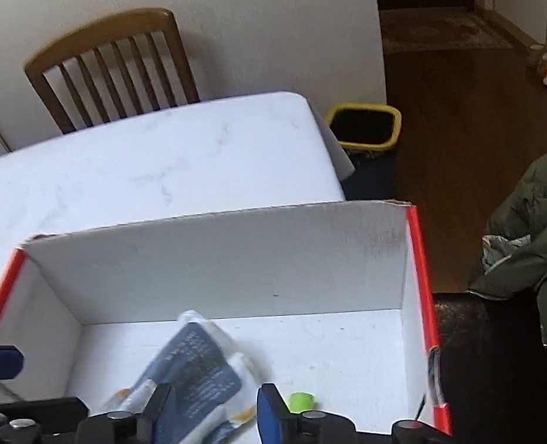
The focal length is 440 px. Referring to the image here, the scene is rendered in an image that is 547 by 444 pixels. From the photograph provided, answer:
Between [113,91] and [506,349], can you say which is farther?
[113,91]

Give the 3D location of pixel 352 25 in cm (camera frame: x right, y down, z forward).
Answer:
(24.2, -58.4, 120.0)

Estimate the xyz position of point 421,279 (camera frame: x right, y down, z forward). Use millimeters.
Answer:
(76, 27, 214)

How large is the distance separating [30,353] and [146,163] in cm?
29.6

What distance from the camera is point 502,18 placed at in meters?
2.343

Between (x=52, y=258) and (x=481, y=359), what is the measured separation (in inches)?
22.98

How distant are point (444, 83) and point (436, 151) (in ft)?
1.850

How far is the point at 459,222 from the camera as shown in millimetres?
1354

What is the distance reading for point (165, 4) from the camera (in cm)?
111.2

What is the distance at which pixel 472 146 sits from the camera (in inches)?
63.53

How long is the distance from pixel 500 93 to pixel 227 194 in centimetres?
191.2

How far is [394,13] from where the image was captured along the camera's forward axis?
2.586 m

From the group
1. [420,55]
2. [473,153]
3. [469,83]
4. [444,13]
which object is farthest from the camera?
[444,13]

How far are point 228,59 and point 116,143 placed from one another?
2.553 ft

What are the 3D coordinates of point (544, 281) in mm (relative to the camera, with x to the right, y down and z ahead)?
(394, 68, 545)

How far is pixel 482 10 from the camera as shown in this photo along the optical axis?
2.479m

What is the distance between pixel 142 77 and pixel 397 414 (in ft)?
3.683

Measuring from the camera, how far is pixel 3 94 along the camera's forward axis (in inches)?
47.83

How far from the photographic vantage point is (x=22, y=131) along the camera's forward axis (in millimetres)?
1322

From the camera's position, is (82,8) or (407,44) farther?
(407,44)

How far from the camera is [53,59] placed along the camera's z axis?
1.049 meters

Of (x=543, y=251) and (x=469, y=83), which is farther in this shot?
(x=469, y=83)

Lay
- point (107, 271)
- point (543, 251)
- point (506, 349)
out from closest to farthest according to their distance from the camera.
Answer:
point (107, 271) < point (543, 251) < point (506, 349)
